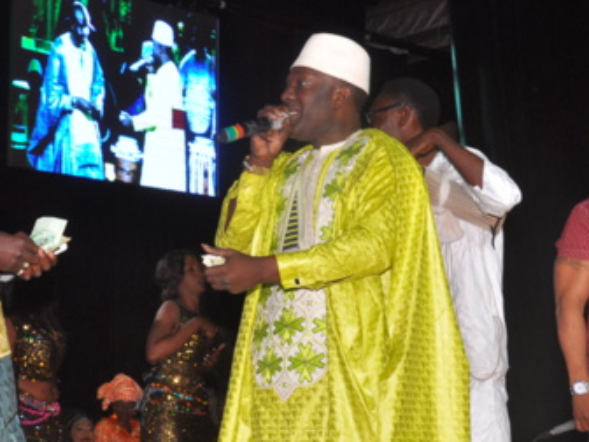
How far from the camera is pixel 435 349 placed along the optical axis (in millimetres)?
3726

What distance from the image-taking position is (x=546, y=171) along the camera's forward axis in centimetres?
950

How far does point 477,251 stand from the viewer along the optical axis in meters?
4.81

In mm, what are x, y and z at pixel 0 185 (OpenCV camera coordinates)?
(-2330, -286, 10823)

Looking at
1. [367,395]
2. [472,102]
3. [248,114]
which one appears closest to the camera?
[367,395]

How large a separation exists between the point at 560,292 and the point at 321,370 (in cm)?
137

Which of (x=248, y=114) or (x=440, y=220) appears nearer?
(x=440, y=220)

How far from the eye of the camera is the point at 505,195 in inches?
186

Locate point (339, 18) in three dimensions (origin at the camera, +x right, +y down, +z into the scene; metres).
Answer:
(0.41, -1.88, 12.84)

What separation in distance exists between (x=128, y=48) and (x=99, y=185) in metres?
1.37

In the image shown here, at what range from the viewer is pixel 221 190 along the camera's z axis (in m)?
11.7

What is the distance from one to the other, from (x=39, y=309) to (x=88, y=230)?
225 inches

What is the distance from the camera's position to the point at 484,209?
4812 millimetres

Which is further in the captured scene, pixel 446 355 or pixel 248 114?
pixel 248 114

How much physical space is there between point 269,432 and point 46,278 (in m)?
2.48

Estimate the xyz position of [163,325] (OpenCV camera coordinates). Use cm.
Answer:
(-61, 49, 643)

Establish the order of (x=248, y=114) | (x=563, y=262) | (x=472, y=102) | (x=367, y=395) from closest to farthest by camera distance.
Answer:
1. (x=367, y=395)
2. (x=563, y=262)
3. (x=472, y=102)
4. (x=248, y=114)

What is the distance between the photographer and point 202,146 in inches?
445

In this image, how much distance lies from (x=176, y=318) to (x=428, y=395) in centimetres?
290

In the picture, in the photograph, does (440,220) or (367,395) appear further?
(440,220)

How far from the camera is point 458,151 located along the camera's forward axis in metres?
4.69

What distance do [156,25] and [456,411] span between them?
7.66 metres

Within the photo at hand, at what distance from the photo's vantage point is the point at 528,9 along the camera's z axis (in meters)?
9.41
